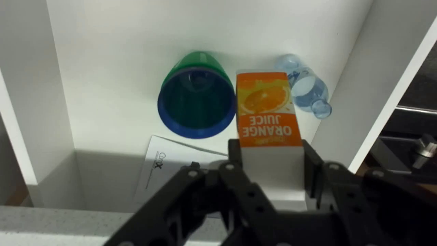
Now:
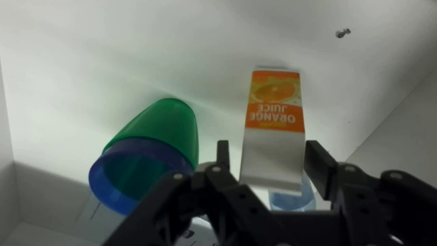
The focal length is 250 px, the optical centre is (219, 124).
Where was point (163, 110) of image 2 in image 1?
[195, 56]
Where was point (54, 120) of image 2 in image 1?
[107, 100]
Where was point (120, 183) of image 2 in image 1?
[178, 118]
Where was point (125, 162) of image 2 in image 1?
[177, 104]
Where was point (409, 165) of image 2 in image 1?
[390, 39]
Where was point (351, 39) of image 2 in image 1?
out of view
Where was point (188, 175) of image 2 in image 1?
on the gripper
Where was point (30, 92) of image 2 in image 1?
[86, 80]
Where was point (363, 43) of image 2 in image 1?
out of view
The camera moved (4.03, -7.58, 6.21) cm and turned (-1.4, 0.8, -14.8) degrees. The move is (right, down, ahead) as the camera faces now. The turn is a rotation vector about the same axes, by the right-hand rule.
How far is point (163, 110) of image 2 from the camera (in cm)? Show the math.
In image 1: (195, 56)
Lens distortion: small
Corrected for the turn = (195, 56) rotated by (1.4, -0.8, 14.8) degrees = (210, 45)
Parallax in y = 45 − 110 = -65 px
Pixels from centre = 45 − 124 = -79 px
Depth = (focal length × move down − pixels from centre × move ahead) ÷ parallax = (250 × (-7.58) − (-79) × 6.21) ÷ (-65) = (-1895 − (-490.59)) ÷ (-65) = -1404.41 ÷ (-65) = 21.6 cm
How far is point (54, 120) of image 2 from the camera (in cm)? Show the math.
In image 1: (107, 100)
Lens distortion: small
Corrected for the turn = (107, 100) rotated by (1.4, -0.8, 14.8) degrees = (113, 65)
Parallax in x = 113 − 54 = 59 px
Pixels from centre = 113 − 219 = -106 px
Depth = (focal length × move right − pixels from centre × move ahead) ÷ parallax = (250 × 4.03 − (-106) × 6.21) ÷ 59 = (1007.5 − (-658.26)) ÷ 59 = 1665.76 ÷ 59 = 28.2 cm
